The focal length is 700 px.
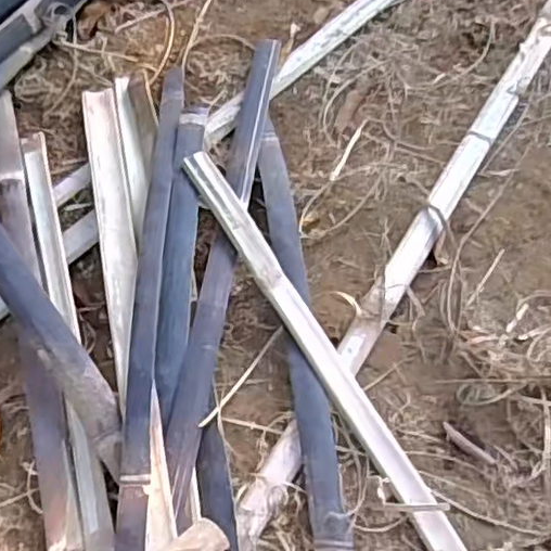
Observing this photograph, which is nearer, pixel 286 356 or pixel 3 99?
pixel 286 356

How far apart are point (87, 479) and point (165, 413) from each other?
9.9 centimetres

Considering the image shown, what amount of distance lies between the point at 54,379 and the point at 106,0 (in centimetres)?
59.1

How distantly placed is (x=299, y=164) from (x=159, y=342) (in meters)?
0.316

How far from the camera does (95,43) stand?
0.973 m

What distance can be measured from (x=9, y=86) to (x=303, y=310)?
1.727 ft

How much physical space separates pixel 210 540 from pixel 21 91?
651mm

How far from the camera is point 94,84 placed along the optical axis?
92.8 centimetres

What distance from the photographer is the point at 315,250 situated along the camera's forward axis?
0.821 m

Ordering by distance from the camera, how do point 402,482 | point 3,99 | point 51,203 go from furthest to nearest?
1. point 3,99
2. point 51,203
3. point 402,482

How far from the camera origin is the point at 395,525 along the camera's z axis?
2.151 ft

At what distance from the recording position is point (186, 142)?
2.701 feet

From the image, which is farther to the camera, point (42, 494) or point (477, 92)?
point (477, 92)

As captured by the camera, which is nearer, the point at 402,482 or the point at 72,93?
the point at 402,482

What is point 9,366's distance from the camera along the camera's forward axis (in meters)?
0.783

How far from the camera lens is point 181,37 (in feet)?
3.226

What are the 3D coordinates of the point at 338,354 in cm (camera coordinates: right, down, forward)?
(6.5, 8.2, 72.5)

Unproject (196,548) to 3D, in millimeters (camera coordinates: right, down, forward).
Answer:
(-68, 235, 597)

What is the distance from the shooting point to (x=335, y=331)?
2.488 ft

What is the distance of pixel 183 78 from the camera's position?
3.066 feet

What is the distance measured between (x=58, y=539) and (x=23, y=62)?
2.061ft

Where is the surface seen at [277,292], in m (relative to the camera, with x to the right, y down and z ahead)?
(0.001, 0.018, 0.738)

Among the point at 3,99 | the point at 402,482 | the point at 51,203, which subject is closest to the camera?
the point at 402,482
